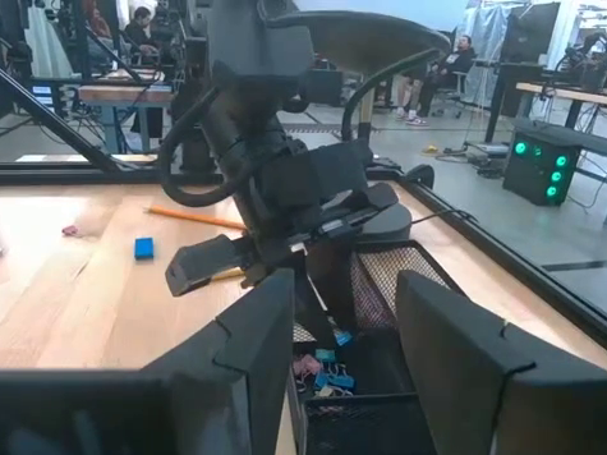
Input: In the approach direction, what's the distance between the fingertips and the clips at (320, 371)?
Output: 16.4 centimeters
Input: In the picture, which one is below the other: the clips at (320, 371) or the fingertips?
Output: the clips at (320, 371)
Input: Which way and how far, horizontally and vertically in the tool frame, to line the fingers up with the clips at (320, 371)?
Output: right 0.1 centimeters, down 15.9 centimeters
